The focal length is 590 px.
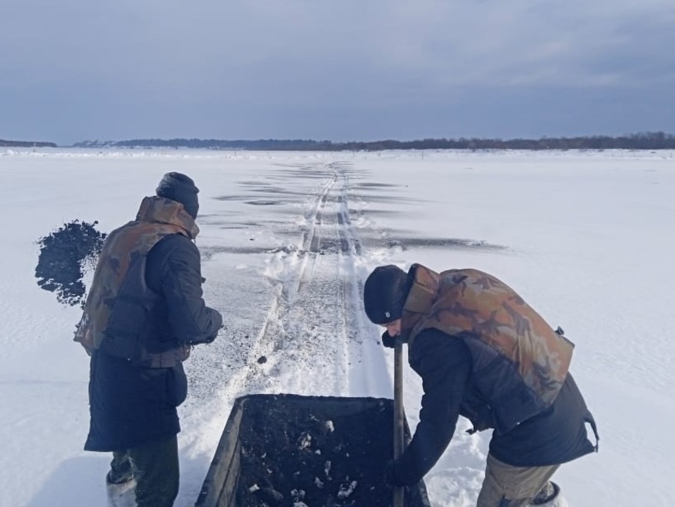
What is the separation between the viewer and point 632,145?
7057 cm

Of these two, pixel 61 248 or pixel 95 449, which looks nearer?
pixel 95 449

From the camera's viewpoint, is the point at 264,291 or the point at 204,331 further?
the point at 264,291

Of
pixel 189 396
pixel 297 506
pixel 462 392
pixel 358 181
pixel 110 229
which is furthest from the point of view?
pixel 358 181

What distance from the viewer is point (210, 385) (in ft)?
13.8

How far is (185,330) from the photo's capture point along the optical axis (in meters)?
2.42

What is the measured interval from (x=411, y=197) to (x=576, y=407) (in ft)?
51.8

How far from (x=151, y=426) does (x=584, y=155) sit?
60325 millimetres

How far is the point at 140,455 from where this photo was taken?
258 cm

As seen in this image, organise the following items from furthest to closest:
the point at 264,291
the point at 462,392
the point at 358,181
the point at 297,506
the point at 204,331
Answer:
the point at 358,181
the point at 264,291
the point at 297,506
the point at 204,331
the point at 462,392

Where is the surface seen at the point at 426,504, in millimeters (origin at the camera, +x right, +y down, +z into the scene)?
(350, 987, 2325)

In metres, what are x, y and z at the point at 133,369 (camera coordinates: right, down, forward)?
(-0.85, 0.48, 2.46)

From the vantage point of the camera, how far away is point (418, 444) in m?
2.21

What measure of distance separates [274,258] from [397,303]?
625cm

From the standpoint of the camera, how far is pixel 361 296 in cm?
646

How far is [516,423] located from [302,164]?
44.4 metres

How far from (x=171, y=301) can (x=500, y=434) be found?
54.8 inches

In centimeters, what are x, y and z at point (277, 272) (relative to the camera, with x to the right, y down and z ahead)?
(-76, 24, 752)

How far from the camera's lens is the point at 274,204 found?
49.9 feet

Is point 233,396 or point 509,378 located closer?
point 509,378

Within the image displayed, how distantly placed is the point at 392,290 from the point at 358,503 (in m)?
1.56

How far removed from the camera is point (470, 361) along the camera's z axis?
2036mm

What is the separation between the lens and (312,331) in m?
5.28
